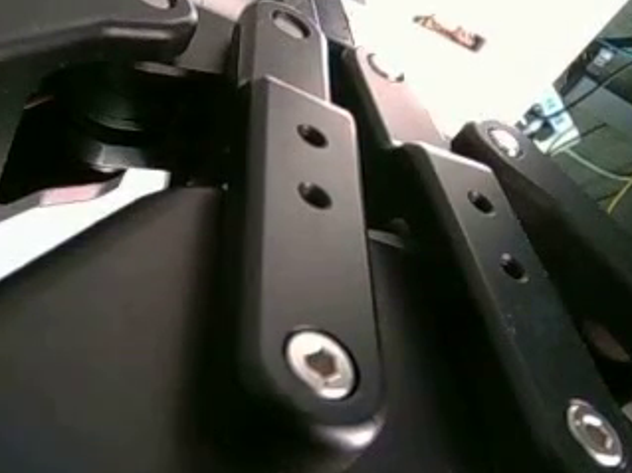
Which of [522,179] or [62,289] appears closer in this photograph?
[62,289]

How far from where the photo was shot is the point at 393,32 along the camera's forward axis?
0.312m

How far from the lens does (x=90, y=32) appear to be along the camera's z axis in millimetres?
102

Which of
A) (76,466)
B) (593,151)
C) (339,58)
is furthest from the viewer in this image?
(593,151)

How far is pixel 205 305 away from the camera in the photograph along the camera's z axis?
0.081 metres

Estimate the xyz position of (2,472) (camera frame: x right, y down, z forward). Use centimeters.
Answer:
(-2.4, 1.8, 5.8)

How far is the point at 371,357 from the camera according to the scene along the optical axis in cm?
7.6

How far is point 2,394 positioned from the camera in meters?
0.063

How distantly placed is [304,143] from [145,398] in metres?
0.043

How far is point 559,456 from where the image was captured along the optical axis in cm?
7.6

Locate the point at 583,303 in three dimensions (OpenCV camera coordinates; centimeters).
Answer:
(3.8, 1.0, 11.5)

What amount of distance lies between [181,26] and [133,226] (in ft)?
0.133

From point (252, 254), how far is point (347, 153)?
1.14 inches

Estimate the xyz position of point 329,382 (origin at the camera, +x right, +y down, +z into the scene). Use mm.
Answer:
(1, 13, 71)

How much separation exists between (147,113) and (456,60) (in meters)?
0.228

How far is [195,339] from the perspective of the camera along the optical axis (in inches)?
3.04

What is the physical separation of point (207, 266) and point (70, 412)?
25 millimetres

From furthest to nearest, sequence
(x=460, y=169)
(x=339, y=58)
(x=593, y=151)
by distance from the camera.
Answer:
(x=593, y=151) > (x=339, y=58) > (x=460, y=169)

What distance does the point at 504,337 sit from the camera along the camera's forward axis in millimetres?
86

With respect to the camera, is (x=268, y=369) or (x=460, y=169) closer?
(x=268, y=369)

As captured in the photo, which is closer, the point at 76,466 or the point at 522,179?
the point at 76,466

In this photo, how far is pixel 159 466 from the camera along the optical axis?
0.065 m

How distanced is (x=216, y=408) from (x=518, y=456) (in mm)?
31
